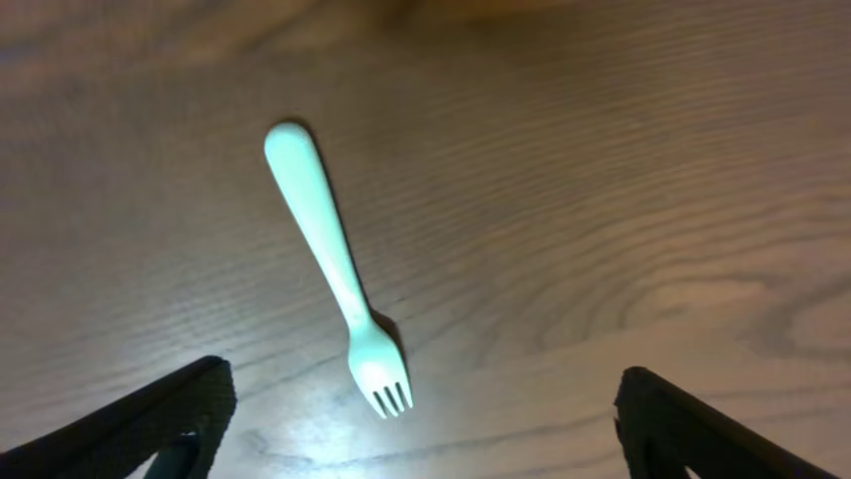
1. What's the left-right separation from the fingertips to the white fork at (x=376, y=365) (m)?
0.023 metres left
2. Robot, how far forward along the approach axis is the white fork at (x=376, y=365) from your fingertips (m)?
0.101 metres
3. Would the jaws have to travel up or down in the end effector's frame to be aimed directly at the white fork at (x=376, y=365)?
down
